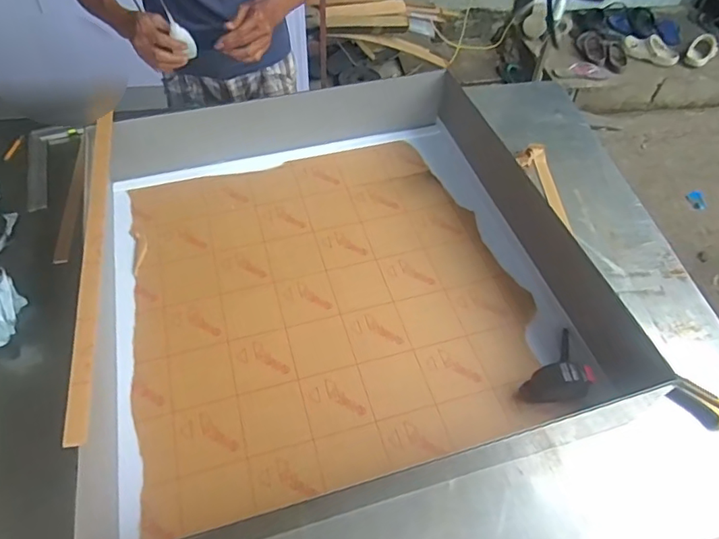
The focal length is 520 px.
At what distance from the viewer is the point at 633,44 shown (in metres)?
2.266

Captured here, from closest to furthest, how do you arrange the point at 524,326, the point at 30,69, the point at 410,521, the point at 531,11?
the point at 410,521 → the point at 524,326 → the point at 30,69 → the point at 531,11

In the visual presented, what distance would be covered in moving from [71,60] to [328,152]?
1.310 m

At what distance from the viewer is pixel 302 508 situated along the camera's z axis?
0.751 metres

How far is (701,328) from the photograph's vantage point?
0.932 meters

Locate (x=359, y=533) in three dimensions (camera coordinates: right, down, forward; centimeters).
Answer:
(-0.1, 35.6, 73.9)

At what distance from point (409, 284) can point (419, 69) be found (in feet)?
5.679

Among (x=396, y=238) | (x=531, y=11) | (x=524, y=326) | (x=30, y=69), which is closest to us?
(x=524, y=326)

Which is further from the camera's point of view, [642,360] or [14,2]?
[14,2]

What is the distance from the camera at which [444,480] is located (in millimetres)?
783

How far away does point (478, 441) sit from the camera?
812 millimetres

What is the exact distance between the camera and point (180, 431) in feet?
2.604

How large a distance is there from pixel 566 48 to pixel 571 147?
4.429 ft

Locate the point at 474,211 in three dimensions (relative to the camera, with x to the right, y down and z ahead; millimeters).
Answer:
(233, -120, 1069)

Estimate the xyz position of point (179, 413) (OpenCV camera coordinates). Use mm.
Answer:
(-276, 218, 806)

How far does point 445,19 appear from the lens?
231.1 cm

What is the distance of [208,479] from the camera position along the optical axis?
30.00 inches

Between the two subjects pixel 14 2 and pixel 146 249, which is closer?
pixel 146 249

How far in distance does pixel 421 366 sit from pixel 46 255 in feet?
2.347

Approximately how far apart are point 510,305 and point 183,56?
0.745 m

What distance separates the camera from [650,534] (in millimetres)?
786

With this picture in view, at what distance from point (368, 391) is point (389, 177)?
476mm

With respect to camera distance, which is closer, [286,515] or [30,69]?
[286,515]
